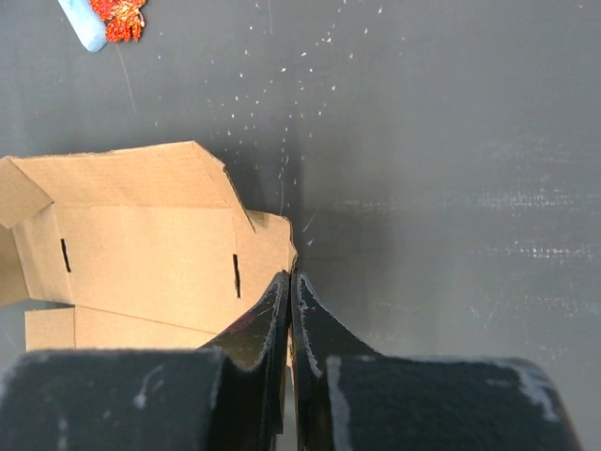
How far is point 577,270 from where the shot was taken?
0.612ft

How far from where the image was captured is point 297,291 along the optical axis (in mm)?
119

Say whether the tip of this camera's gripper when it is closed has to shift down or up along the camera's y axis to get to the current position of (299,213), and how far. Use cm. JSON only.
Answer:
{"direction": "up", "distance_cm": 3.0}

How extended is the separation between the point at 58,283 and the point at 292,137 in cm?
24.4

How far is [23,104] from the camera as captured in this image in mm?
324

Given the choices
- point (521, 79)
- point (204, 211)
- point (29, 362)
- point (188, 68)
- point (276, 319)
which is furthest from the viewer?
point (188, 68)

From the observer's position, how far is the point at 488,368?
0.107ft

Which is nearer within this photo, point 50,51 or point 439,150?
point 439,150

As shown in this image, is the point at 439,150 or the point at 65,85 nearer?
the point at 439,150

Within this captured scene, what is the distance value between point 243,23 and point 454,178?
169 millimetres

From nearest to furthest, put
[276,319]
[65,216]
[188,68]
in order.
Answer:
1. [276,319]
2. [188,68]
3. [65,216]

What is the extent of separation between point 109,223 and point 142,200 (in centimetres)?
4.7

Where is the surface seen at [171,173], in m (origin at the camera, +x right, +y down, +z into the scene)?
(-0.074, -0.032, 0.211)

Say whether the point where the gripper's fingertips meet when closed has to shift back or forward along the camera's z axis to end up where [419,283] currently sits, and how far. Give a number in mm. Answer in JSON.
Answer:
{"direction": "forward", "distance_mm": 66}

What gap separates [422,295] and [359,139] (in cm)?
10.0

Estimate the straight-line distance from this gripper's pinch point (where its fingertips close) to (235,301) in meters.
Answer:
0.101

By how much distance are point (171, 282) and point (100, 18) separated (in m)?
0.205

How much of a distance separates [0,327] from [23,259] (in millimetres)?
88

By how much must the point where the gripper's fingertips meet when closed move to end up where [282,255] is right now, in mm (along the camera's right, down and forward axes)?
(-6, -6, 53)

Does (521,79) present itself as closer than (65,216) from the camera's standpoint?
Yes

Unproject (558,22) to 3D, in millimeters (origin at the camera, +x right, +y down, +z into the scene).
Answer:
(129, -103, 182)

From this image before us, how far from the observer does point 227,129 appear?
25.3 centimetres

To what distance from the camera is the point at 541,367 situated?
0.642ft

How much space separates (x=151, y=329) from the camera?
10.93 inches

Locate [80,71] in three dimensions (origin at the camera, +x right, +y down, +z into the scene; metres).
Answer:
(-0.180, -0.128, 0.297)

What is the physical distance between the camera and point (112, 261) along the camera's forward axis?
11.20 inches

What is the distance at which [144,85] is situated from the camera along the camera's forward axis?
0.275 m
